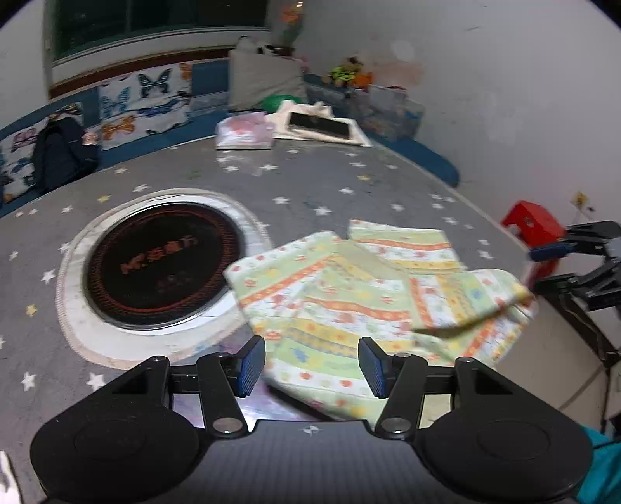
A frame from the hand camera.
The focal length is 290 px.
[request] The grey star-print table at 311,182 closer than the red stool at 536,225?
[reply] yes
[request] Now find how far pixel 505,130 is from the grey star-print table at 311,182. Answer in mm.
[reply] 1421
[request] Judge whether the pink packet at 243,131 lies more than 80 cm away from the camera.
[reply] no
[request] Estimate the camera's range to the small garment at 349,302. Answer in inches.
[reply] 11.1
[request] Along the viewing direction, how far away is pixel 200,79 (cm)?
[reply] 148.6
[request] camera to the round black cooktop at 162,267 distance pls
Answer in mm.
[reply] 331
